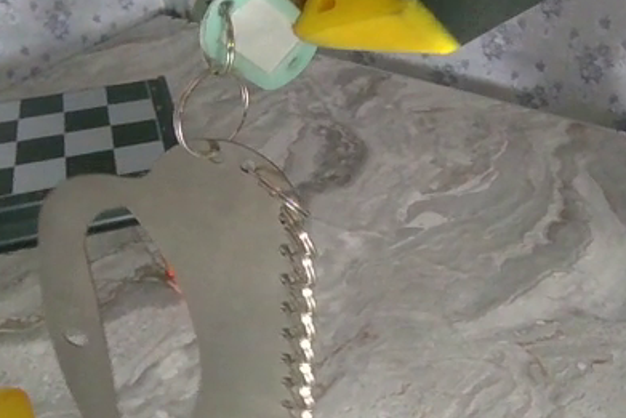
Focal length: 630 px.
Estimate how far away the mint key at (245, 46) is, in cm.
14.5
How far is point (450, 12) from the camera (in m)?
0.144
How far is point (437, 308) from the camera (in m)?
0.448
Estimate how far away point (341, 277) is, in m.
0.471
